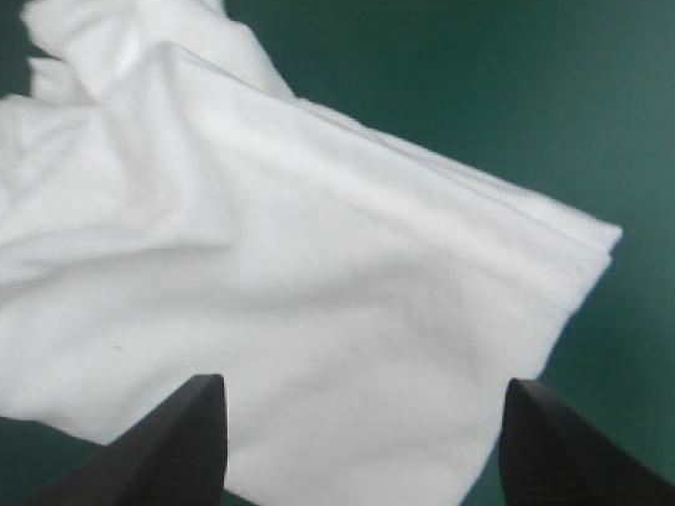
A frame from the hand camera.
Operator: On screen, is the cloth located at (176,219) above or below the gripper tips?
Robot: In the photo, the cloth located at (176,219) is above the gripper tips.
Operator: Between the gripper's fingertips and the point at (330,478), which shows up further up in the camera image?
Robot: The gripper's fingertips are further up in the camera image.
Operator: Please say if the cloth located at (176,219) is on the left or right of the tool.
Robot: Confirmed: left.
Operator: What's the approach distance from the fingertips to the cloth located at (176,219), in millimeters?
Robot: Around 125mm forward.
